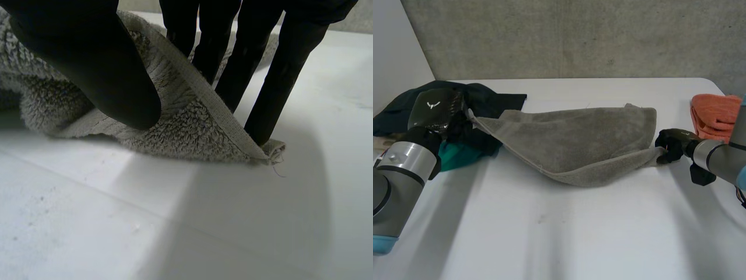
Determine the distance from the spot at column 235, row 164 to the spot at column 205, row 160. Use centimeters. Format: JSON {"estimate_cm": 2}
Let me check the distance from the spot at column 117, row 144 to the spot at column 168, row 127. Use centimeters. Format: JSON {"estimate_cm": 4}
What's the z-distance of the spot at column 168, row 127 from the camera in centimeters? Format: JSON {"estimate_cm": 14}
